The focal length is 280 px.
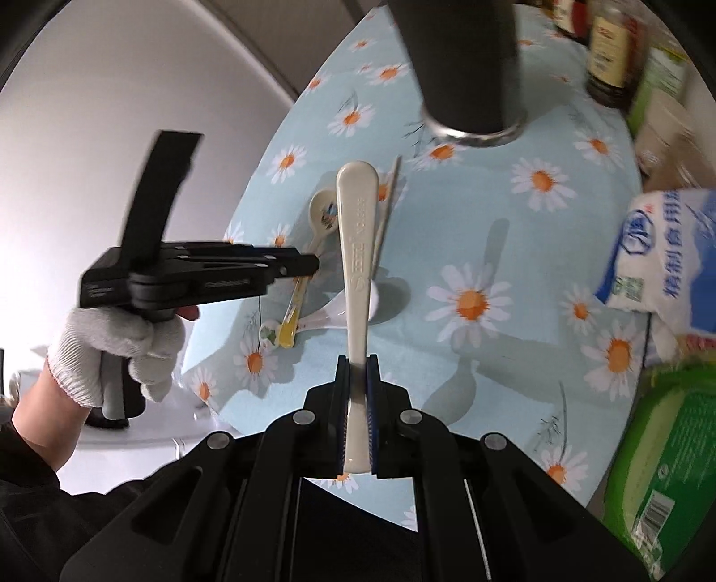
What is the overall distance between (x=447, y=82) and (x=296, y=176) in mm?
197

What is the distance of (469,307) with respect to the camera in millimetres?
187

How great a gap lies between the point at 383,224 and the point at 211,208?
1429 millimetres

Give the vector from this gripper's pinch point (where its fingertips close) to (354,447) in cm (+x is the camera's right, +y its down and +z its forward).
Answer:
(-0.1, 3.7, -0.8)

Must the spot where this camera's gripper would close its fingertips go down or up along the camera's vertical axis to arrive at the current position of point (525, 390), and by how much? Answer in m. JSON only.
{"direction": "down", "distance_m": 0.029}

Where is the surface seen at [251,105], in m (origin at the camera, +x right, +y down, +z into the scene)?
(-0.619, -1.144, 1.268)

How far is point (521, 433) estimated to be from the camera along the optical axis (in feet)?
0.492

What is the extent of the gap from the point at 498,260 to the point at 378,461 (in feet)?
0.562

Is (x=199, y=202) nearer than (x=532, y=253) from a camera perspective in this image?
No

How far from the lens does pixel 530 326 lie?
0.543ft

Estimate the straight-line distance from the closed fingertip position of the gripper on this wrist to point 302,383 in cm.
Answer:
11.6

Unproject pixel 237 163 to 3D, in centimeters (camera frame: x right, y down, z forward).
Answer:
(-68.6, -77.7, 136.3)

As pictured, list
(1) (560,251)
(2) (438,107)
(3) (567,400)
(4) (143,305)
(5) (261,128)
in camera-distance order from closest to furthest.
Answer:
(4) (143,305) < (3) (567,400) < (1) (560,251) < (2) (438,107) < (5) (261,128)

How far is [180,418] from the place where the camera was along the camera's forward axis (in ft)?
3.119

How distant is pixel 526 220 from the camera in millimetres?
180

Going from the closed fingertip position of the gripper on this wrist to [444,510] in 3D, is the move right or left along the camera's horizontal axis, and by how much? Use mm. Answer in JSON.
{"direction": "right", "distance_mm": 18}

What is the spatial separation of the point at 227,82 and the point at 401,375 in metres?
1.694

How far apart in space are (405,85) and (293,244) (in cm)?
24.3

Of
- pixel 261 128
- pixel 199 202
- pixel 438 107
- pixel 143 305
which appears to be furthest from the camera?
pixel 261 128

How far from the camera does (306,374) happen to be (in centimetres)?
22.9

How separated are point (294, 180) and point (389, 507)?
339mm

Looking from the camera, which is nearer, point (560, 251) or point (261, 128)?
point (560, 251)

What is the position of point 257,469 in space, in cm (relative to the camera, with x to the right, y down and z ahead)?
(-2.5, 4.3, 5.6)

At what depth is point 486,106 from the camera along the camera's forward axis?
164 mm

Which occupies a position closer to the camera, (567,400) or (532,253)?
(567,400)

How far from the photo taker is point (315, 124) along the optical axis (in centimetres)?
30.5

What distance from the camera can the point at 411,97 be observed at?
0.253 m
